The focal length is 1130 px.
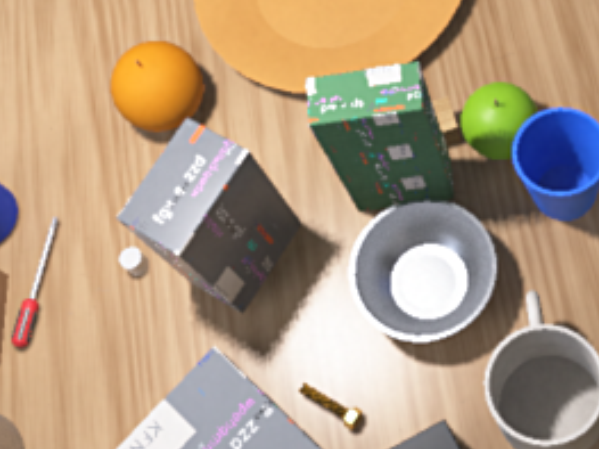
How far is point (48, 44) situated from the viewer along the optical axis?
1.127 metres

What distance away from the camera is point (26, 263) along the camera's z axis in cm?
104.8

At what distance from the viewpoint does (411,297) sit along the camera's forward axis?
939 mm

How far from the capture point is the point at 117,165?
1059mm

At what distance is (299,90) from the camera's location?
1011mm

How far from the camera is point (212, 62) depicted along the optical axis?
1072mm

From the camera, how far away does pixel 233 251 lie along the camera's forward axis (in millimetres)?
905

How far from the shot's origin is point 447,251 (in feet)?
3.097
